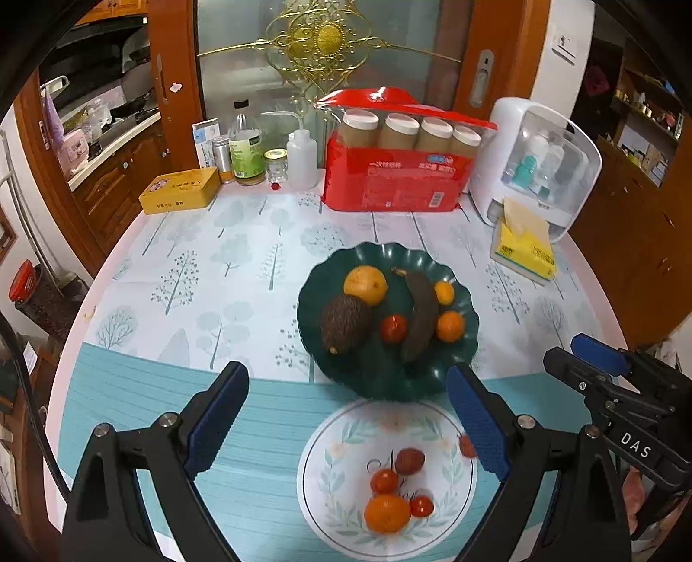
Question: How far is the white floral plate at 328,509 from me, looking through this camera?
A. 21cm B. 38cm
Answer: A

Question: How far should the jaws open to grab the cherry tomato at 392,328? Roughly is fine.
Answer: 3cm

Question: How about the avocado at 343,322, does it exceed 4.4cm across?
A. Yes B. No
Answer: A

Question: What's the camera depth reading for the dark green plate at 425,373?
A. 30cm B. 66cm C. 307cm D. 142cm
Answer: A

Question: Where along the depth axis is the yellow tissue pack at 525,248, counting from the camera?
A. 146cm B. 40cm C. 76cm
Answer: B

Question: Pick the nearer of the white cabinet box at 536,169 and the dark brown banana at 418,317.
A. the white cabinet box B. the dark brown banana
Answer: B

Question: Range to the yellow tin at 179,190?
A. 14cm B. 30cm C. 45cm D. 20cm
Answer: C

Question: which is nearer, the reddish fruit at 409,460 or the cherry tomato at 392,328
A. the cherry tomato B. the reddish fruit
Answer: B

